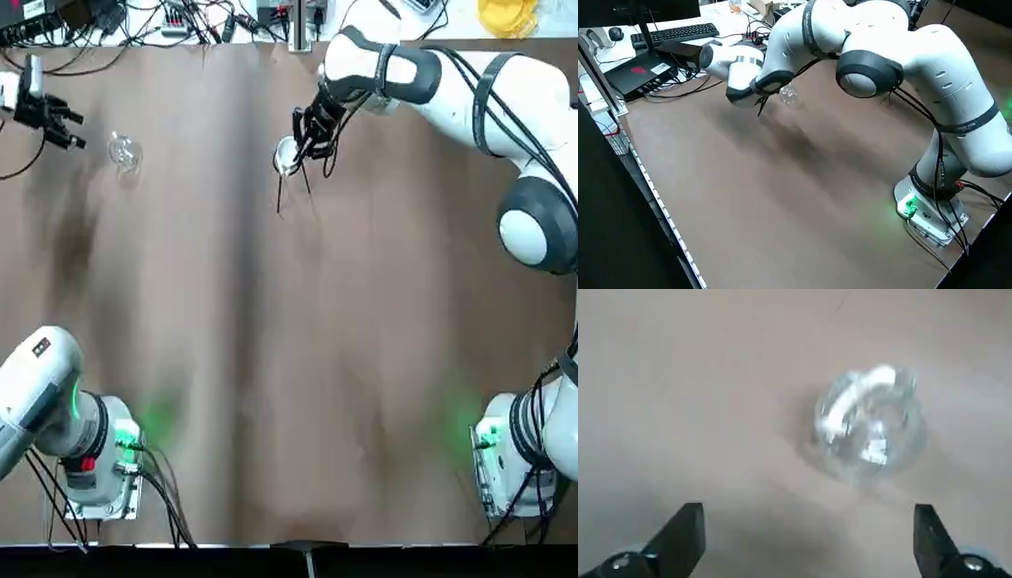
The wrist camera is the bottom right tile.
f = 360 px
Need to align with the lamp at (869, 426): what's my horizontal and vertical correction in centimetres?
Right by 3.5 centimeters, up by 1.6 centimeters.
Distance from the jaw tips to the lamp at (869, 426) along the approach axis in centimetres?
9.9 centimeters.
